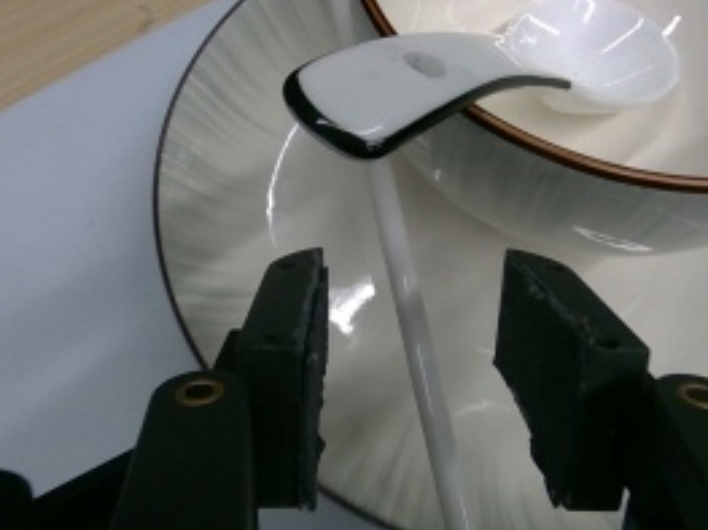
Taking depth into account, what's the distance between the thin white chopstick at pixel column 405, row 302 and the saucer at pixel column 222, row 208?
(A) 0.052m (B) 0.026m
(A) 0.052m
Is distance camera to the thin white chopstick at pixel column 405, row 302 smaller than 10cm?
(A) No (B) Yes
(A) No
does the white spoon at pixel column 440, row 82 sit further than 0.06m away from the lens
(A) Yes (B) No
(A) Yes
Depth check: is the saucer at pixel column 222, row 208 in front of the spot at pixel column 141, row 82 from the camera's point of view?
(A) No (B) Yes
(B) Yes
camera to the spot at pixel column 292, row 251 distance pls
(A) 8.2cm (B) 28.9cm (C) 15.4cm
(C) 15.4cm
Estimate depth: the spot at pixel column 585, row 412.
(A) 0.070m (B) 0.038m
(A) 0.070m
